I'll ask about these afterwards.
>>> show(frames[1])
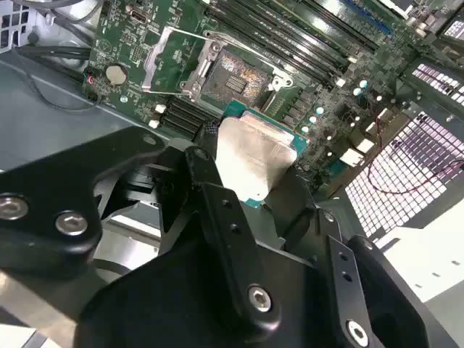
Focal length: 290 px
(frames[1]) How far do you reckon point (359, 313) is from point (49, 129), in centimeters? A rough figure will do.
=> ~27 cm
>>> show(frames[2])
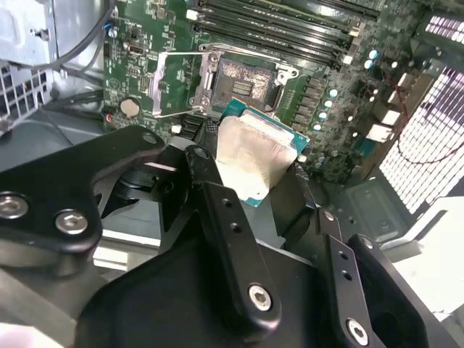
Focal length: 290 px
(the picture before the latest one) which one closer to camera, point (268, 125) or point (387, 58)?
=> point (268, 125)
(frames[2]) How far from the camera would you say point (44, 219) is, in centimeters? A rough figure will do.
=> ~6 cm
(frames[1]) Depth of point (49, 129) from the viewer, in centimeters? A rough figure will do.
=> ~25 cm
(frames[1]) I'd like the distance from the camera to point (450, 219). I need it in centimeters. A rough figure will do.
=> ~21 cm
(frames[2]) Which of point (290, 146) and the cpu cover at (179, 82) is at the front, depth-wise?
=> point (290, 146)
